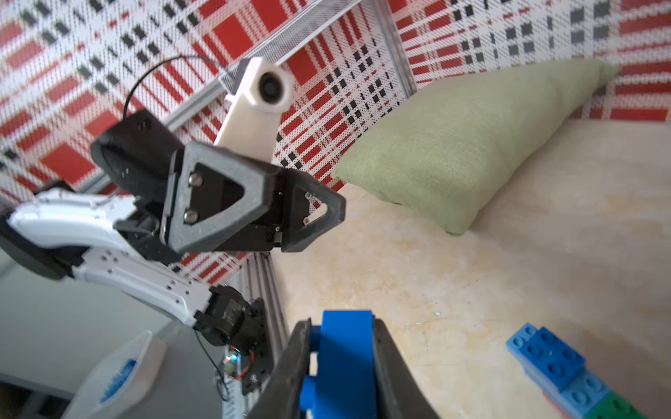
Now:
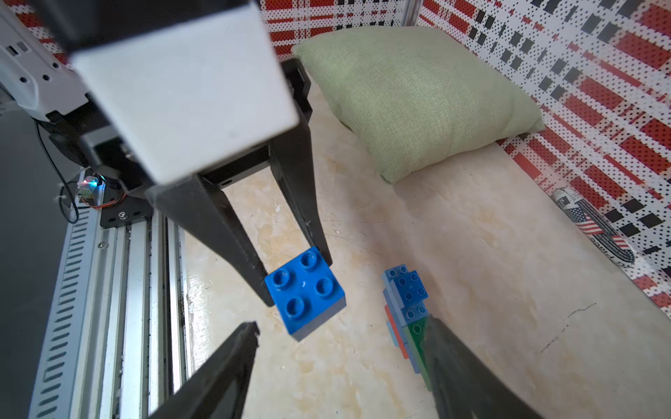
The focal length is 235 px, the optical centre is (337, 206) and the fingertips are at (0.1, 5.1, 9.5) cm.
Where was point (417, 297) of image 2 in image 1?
[568, 366]
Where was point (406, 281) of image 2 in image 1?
[537, 348]
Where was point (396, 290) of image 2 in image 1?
[533, 365]
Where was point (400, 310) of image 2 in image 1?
[560, 395]
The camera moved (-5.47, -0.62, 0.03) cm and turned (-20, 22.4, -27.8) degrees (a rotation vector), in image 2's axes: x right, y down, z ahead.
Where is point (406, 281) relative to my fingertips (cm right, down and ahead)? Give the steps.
Match in image 1: (537, 348)
Lens distortion: small, but non-square pixels can throw off triangulation
Depth ≈ 28.1 cm
Right of the camera ≈ 8.2 cm
Down from the camera ≈ 8.5 cm
Offset = (right, down, depth) - fingertips = (8.2, 8.5, 28.1) - (0.1, 5.1, 9.5) = (8.1, 3.4, 18.6) cm
Is that point where the fingertips would close? no
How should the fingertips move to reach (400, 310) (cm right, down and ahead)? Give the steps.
Match in image 1: (560, 395)
Lens distortion: small, but non-square pixels can throw off triangulation
Depth ≈ 28.4 cm
Right of the camera ≈ 7.6 cm
Down from the camera ≈ 11.8 cm
Offset = (right, down, depth) - fingertips = (7.6, 11.8, 28.4) - (0.1, 5.1, 9.5) = (7.5, 6.7, 18.9) cm
Is that point where the fingertips would close? no
